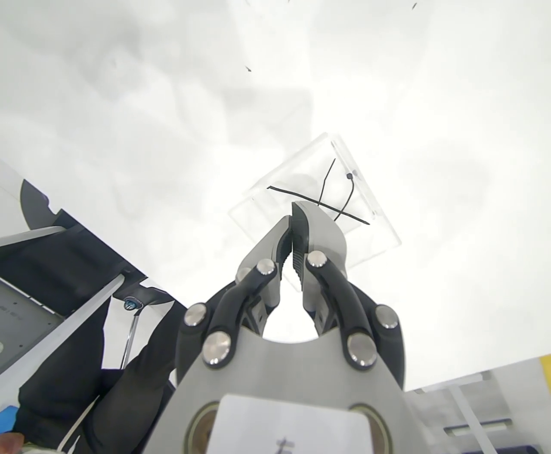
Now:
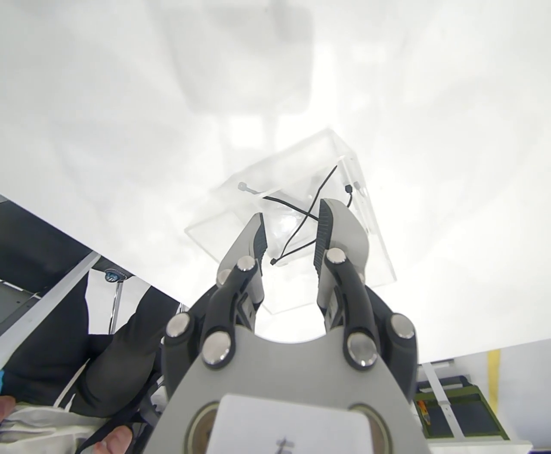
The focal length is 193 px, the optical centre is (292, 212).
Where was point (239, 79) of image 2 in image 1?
[226, 124]
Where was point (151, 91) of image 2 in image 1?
[172, 135]
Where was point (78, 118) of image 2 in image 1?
[124, 155]
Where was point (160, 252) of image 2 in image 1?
[171, 255]
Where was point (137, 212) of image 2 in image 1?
[156, 221]
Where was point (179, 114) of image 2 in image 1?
[188, 148]
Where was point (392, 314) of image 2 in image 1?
on the gripper
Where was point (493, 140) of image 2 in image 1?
[411, 150]
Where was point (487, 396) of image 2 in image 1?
out of view
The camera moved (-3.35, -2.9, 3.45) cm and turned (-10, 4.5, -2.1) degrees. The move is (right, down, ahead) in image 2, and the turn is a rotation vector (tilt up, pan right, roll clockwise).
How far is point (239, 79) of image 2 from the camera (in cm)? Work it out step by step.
In image 1: (226, 124)
Lens distortion: small
Corrected for the turn = (226, 124) rotated by (10, -4.5, 2.1) degrees = (205, 72)
Shift in x = 205 - 239 = -34 px
Pixels from centre = 205 - 292 = -87 px
Depth = (focal length * move right - pixels from centre * move ahead) / shift = (193 * (-3.35) - (-87) * 3.45) / (-34) = (-646.55 - (-300.15)) / (-34) = -346.4 / (-34) = 10.2 cm
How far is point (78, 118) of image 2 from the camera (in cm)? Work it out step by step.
In image 1: (124, 155)
Lens distortion: small
Corrected for the turn = (124, 155) rotated by (10, -4.5, 2.1) degrees = (84, 102)
Shift in y = 102 - 118 = -16 px
Pixels from centre = 102 - 212 = -110 px
Depth = (focal length * move down - pixels from centre * move ahead) / shift = (193 * (-2.9) - (-110) * 3.45) / (-16) = (-559.7 - (-379.5)) / (-16) = -180.2 / (-16) = 11.3 cm
